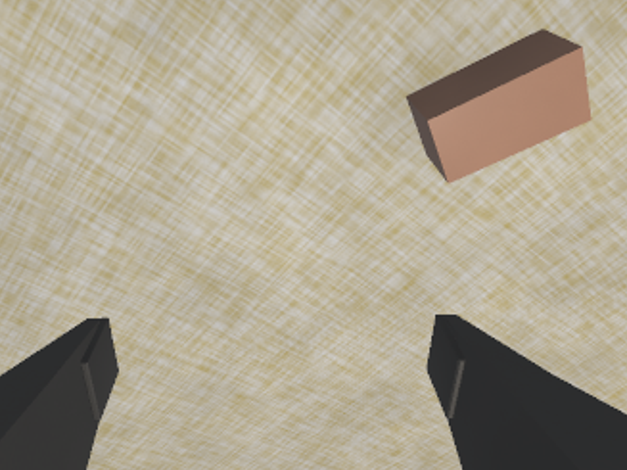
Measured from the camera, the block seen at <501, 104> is 8.1 inches away.
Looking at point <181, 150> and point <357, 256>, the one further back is point <357, 256>.
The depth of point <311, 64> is 8.4 inches.
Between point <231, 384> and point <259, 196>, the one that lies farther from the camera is point <231, 384>.
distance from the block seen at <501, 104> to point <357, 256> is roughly 4.2 inches
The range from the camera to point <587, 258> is 12.0 inches.
